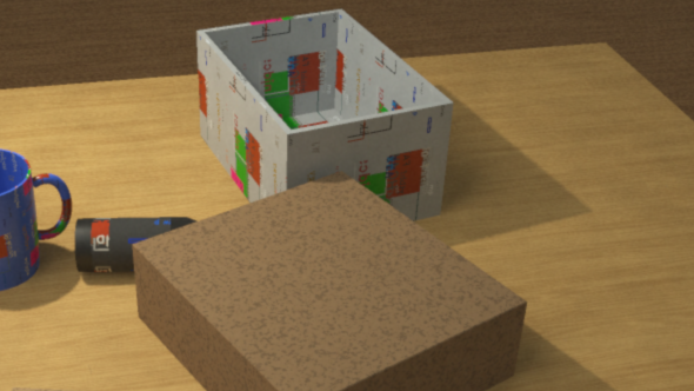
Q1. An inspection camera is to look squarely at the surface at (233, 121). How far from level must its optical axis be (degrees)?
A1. 0°.

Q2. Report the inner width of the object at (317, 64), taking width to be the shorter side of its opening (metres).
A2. 0.162 m.

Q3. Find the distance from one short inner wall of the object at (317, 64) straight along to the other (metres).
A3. 0.238 m.

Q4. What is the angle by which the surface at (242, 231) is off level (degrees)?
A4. 0°.

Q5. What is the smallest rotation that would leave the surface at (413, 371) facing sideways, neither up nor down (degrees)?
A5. 0°.

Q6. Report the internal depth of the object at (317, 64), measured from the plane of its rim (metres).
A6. 0.123 m.

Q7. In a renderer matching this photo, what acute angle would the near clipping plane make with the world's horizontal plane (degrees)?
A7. 58°.

